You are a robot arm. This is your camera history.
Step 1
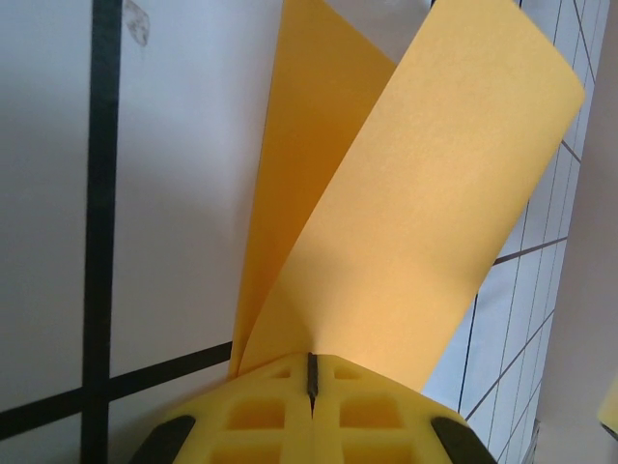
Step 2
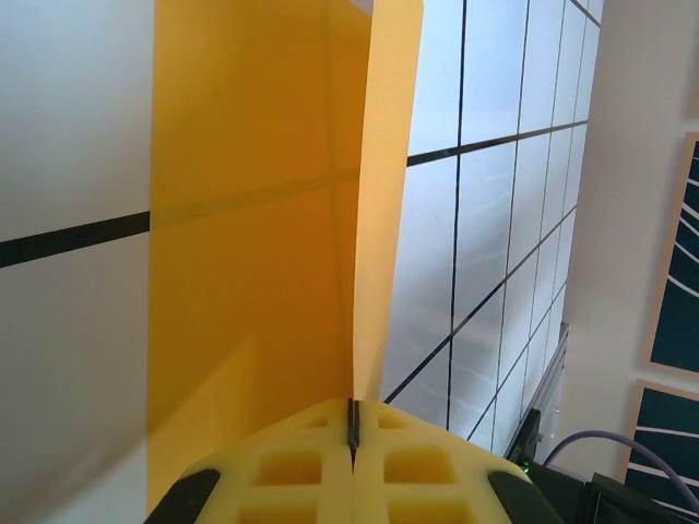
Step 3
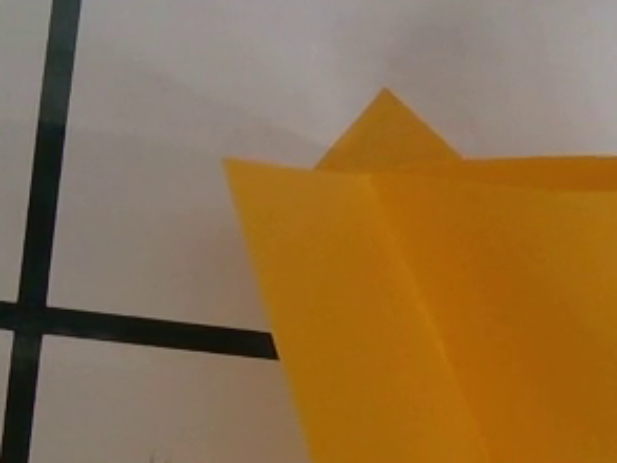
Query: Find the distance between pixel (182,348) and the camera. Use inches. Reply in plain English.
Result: Roughly 4.8 inches from the viewpoint.
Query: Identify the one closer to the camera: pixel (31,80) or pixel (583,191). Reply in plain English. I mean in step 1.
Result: Pixel (31,80), it seems.
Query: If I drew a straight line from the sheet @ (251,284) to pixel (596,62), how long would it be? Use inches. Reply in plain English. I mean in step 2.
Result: Roughly 23.6 inches.
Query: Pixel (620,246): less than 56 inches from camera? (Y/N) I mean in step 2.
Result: Y
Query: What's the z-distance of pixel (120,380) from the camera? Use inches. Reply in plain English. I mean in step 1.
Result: 2.4 inches.
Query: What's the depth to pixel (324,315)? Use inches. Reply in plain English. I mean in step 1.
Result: Close to 3.7 inches.
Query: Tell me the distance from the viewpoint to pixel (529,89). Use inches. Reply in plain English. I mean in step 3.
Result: About 5.2 inches from the camera.
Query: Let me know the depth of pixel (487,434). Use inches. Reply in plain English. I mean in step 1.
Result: Maybe 11.7 inches.
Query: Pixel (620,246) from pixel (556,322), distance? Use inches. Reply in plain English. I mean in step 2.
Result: Around 5.9 inches, point to point.
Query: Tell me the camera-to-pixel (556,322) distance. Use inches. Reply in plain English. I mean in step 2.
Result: I'd estimate 21.8 inches.
